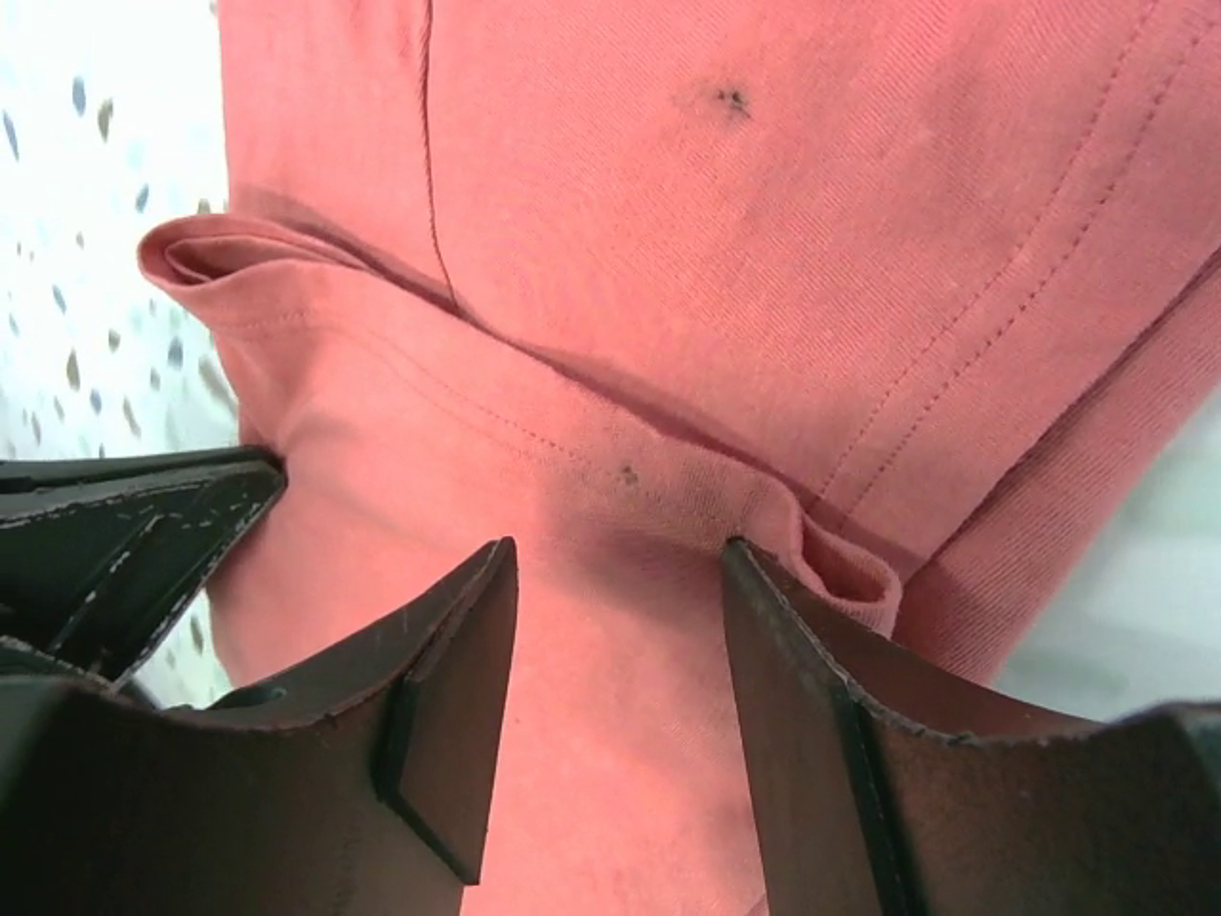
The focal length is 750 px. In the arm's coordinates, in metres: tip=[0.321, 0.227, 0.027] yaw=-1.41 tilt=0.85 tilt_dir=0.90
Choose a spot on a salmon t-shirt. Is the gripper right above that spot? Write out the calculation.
Salmon t-shirt: at (624, 285)
Where the gripper would land: (636, 551)
Offset right in the picture ≈ -0.004 m
Offset up in the picture ≈ 0.052 m
Picture right, in the arm's axes = (cos(yaw), sin(yaw)) = (cos(-1.41), sin(-1.41)) = (0.160, -0.987)
Picture up, in the arm's axes = (-sin(yaw), cos(yaw)) = (0.987, 0.160)
Move = offset right × picture right + offset up × picture up = -0.004 × (0.160, -0.987) + 0.052 × (0.987, 0.160) = (0.051, 0.012) m
Target = tip + move = (0.321, 0.227) + (0.051, 0.012) = (0.372, 0.239) m
Length of the move = √(0.051² + 0.012²) = 0.052 m
Lined up (within 0.02 m)? 0.052 ≥ 0.02, so no
